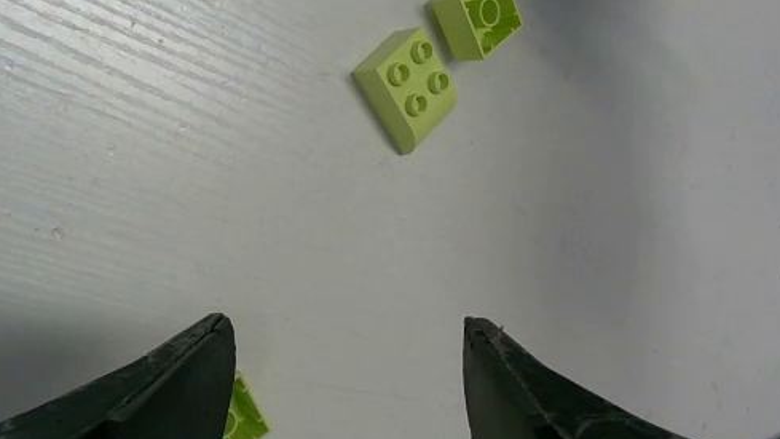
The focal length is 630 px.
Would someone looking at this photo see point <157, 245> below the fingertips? no
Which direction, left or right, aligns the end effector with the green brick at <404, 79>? right
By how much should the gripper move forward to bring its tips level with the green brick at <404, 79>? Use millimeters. 148 millimeters
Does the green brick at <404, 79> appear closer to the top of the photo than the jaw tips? yes
